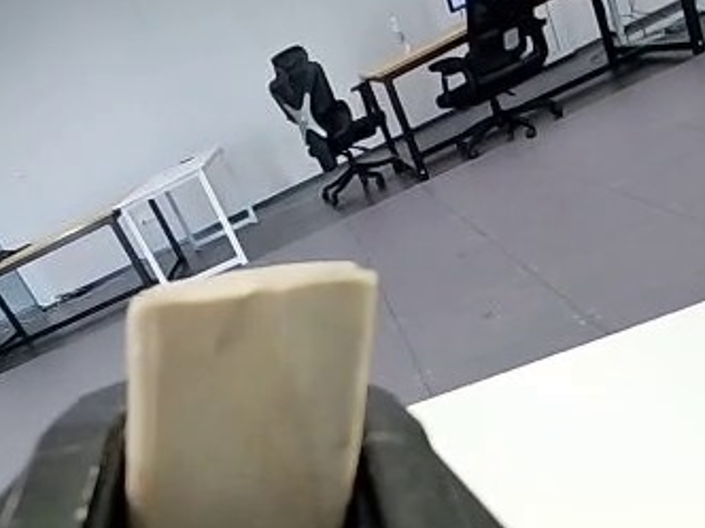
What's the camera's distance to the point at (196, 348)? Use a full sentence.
The distance between the lens and the point at (196, 348) is 6.0cm.
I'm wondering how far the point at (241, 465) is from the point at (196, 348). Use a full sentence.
distance from the point at (196, 348) to the point at (241, 465) is roughly 1.3cm
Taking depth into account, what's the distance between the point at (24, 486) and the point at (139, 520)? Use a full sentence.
The distance of the point at (24, 486) from the point at (139, 520) is about 1.3cm.
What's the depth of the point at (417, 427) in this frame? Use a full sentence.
Relative to the camera, the point at (417, 427) sits at a depth of 7.4cm.
